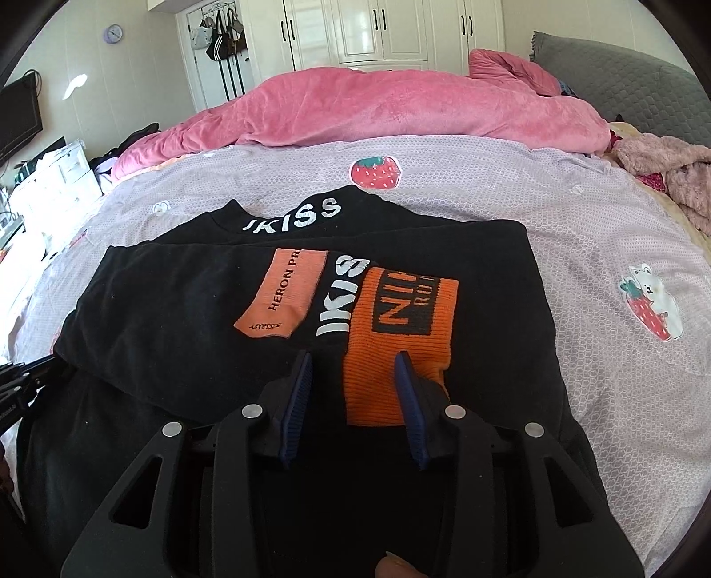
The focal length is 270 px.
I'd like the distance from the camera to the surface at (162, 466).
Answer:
4.8cm
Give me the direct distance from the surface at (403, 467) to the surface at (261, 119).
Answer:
56.9cm
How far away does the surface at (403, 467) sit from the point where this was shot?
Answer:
9.2cm
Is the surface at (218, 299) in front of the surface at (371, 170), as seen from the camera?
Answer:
Yep
